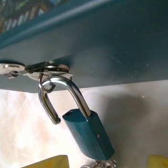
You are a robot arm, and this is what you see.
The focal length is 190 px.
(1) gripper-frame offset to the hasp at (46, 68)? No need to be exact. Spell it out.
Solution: left twenty-five millimetres, then up forty-nine millimetres, then forward four millimetres
